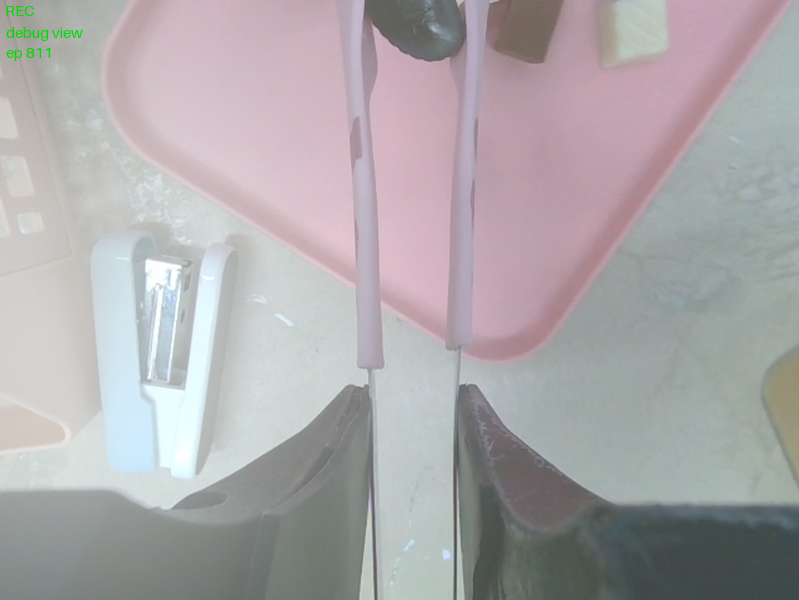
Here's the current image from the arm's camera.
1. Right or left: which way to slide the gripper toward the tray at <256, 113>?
left
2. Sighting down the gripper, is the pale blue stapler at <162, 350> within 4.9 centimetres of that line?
no
